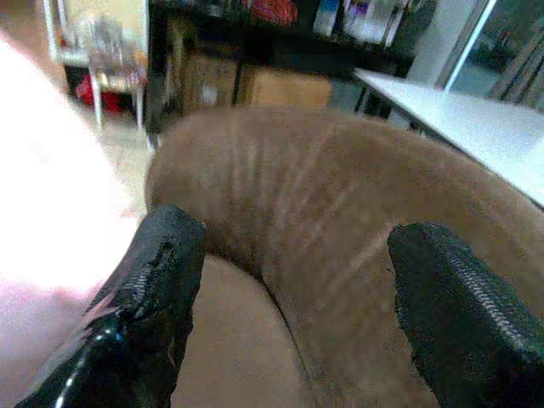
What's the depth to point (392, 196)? 19.3 in
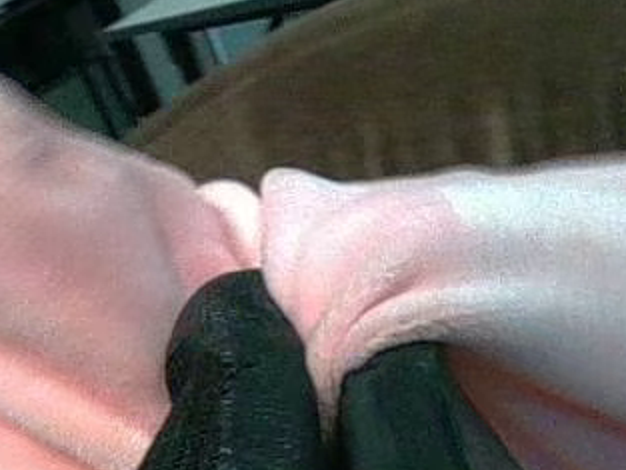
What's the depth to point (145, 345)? 3.8 in
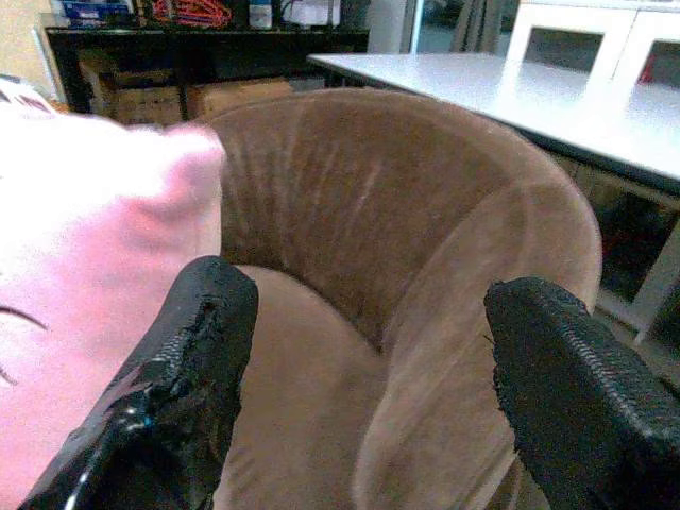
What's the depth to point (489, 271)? 17.6 in
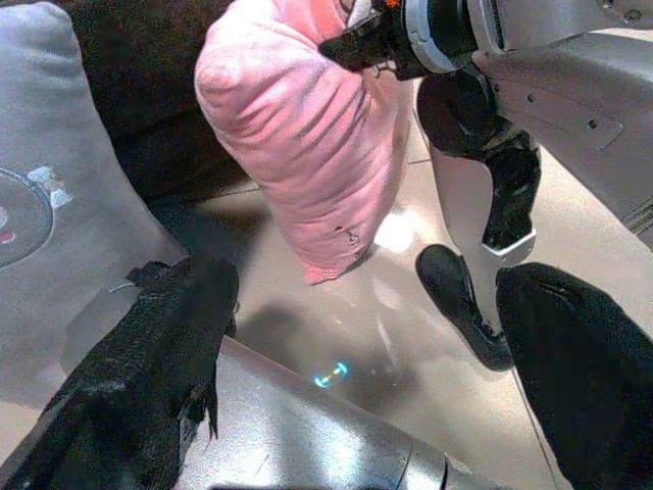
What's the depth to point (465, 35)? 9.4 in
